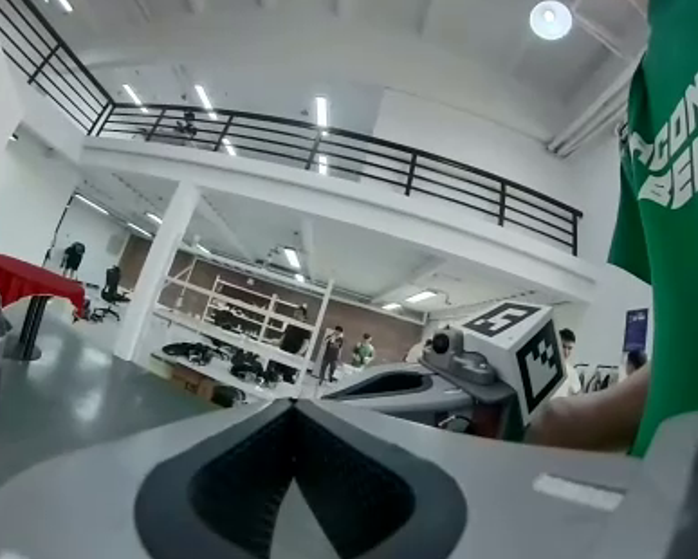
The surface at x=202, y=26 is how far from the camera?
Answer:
3585 mm
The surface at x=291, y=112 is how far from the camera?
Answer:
5655 mm
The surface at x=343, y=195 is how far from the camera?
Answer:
2969 mm
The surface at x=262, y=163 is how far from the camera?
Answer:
2917 mm
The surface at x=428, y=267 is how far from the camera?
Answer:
4143 mm
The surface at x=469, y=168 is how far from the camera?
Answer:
3485 mm
